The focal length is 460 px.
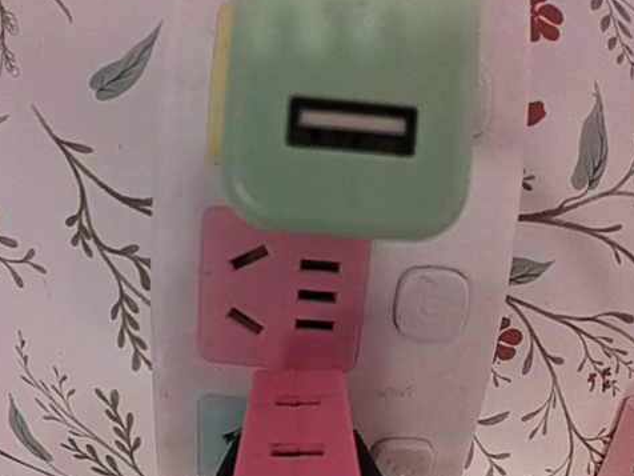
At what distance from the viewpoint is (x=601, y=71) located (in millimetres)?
113

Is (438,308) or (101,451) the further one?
(101,451)

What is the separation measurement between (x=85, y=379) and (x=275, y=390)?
76 millimetres

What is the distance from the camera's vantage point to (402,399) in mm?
101

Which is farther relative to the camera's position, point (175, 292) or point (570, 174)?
point (570, 174)

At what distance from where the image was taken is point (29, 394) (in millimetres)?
128

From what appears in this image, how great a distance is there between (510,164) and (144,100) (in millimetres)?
95

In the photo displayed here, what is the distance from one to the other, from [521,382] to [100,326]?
0.130 meters

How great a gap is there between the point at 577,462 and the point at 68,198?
19.4cm

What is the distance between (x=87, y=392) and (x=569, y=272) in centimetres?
15.5

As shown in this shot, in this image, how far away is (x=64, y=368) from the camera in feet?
0.414

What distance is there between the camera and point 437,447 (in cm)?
10.6

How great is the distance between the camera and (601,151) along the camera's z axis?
11.7cm

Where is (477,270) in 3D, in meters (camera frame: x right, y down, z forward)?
(0.036, 0.007, 0.098)

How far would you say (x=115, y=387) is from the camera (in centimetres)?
12.7

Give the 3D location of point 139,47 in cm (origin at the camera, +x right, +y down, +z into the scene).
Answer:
(-4.8, -5.2, 11.0)

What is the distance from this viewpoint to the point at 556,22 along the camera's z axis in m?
0.110

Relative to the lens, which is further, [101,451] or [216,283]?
[101,451]

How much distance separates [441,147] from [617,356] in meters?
0.126

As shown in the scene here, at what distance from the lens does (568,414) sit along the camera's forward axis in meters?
0.132

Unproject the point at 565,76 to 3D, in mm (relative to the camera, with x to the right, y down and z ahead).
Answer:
(73, -46, 113)
